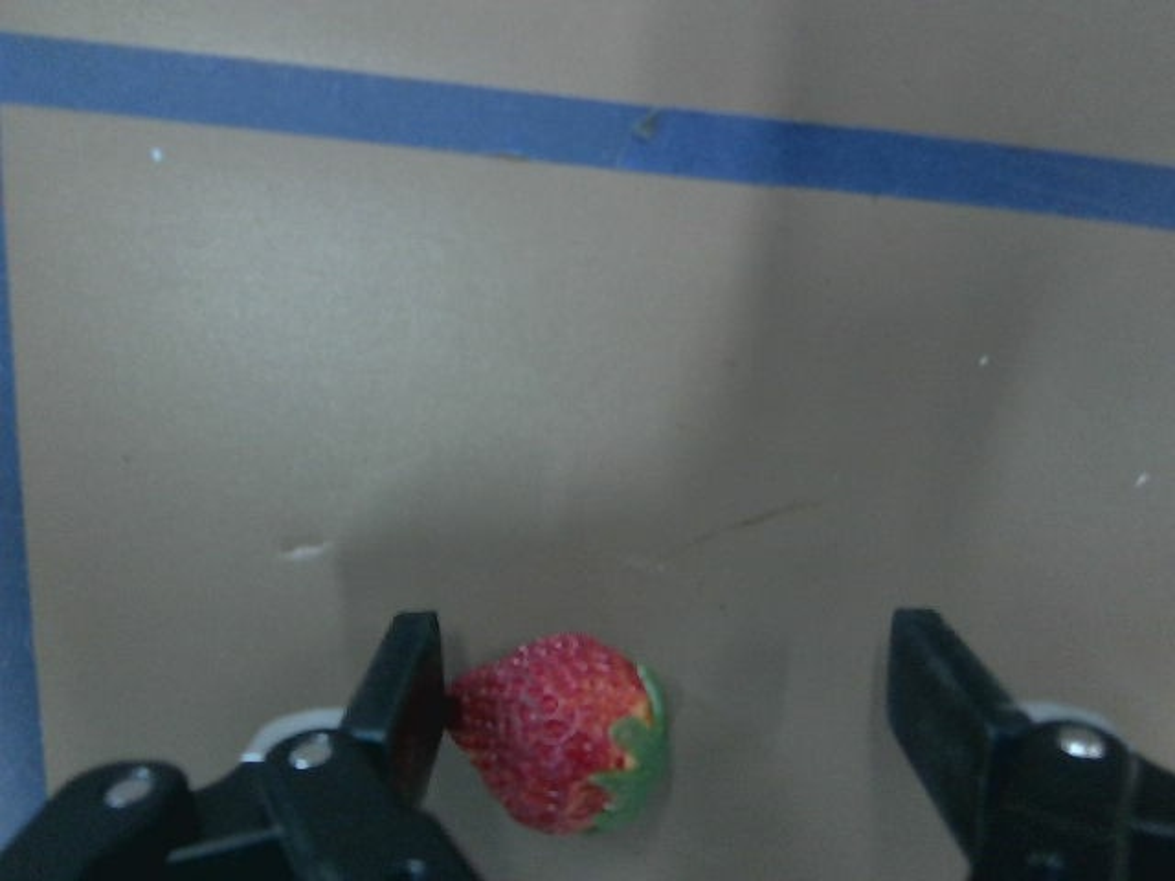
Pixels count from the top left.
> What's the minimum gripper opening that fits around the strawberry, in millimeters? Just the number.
33
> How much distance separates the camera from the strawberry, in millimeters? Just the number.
142
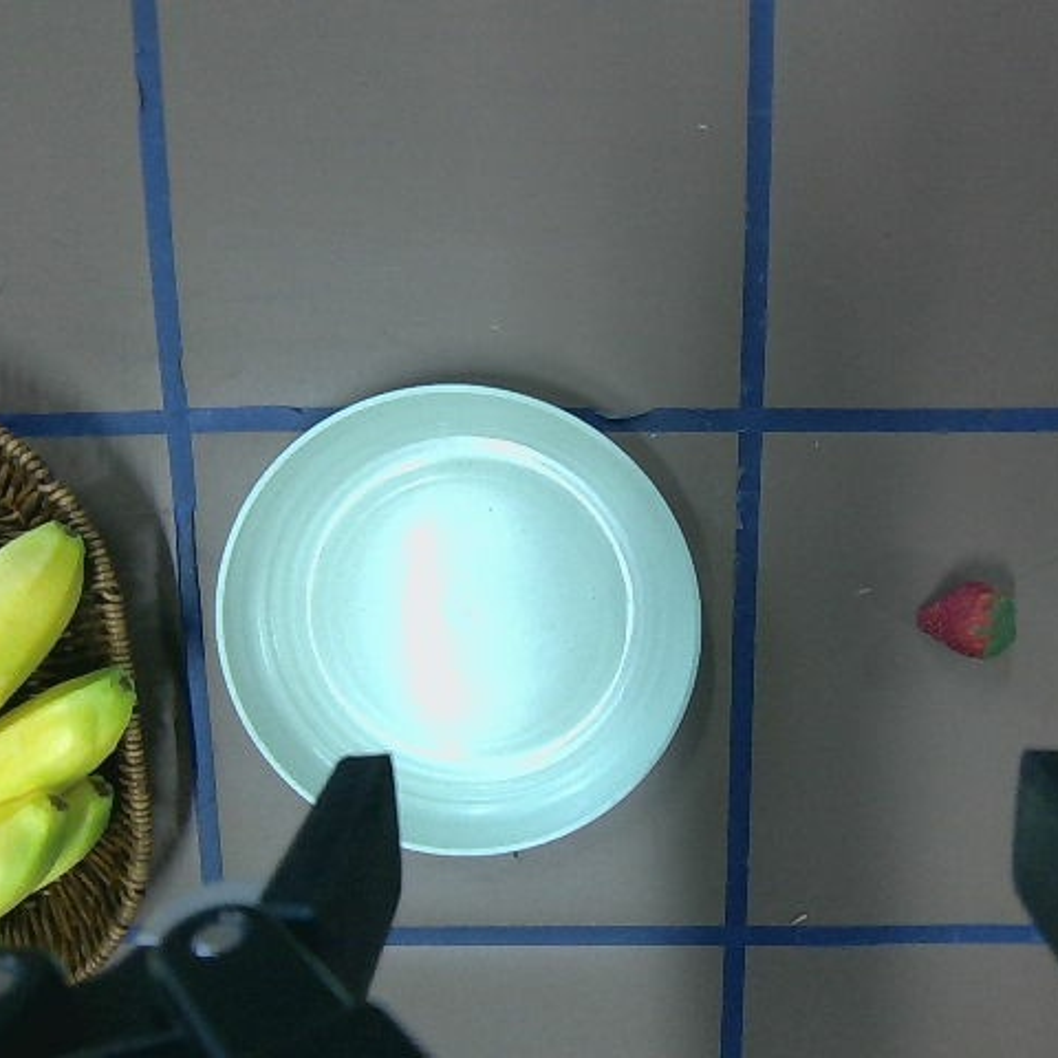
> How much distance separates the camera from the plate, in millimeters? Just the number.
433
